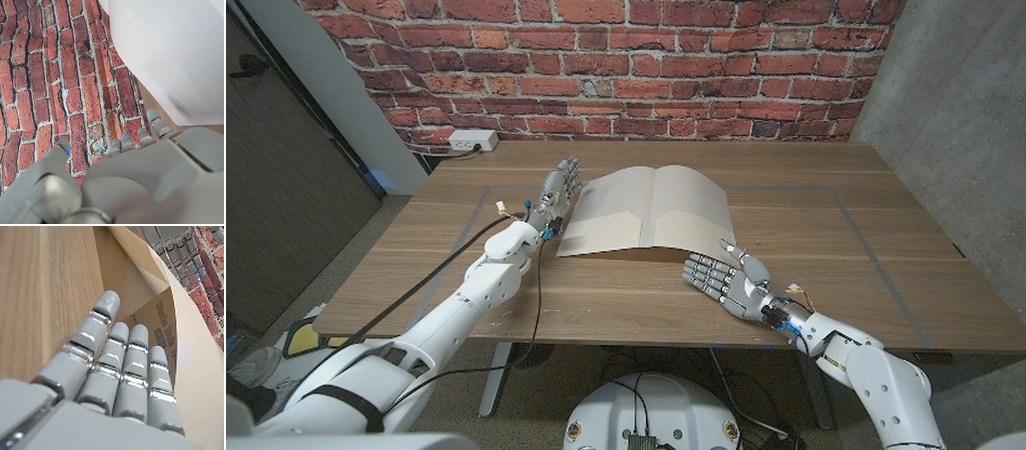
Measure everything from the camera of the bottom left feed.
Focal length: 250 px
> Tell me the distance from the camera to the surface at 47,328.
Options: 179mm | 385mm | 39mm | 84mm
179mm
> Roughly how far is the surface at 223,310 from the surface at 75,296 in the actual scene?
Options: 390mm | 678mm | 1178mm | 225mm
678mm
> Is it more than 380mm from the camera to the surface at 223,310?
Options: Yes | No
Yes
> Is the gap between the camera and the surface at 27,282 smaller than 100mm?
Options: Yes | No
No
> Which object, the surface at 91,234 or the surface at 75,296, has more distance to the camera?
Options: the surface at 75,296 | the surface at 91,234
the surface at 91,234
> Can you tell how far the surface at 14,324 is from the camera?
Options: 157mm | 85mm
157mm
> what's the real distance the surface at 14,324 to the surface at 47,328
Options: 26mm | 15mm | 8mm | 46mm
26mm
